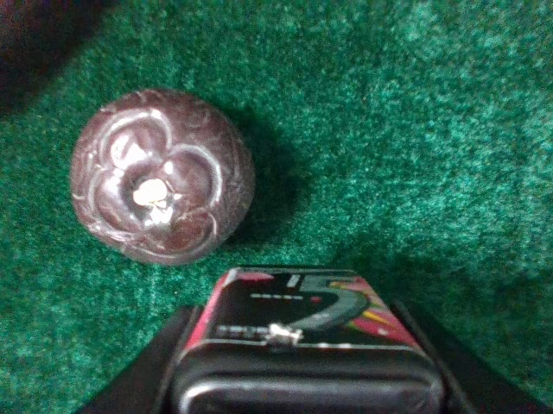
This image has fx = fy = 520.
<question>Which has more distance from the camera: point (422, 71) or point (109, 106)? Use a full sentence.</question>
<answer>When point (109, 106) and point (422, 71) are compared by camera distance, the farther is point (422, 71).</answer>
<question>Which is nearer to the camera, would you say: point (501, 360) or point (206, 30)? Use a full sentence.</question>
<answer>Of the two, point (501, 360) and point (206, 30), the one nearest the camera is point (206, 30).</answer>
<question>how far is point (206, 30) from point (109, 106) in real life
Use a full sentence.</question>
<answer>A string stretched from point (109, 106) to point (206, 30) would measure 53 mm.</answer>
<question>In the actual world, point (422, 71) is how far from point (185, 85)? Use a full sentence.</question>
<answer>Point (185, 85) lies at a distance from point (422, 71) of about 89 mm.</answer>
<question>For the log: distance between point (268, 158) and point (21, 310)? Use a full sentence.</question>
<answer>Point (268, 158) and point (21, 310) are 121 mm apart.</answer>
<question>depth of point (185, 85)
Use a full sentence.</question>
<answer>Point (185, 85) is at a depth of 196 mm.</answer>
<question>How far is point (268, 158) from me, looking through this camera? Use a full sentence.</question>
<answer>Looking through the camera, point (268, 158) is about 203 mm away.</answer>
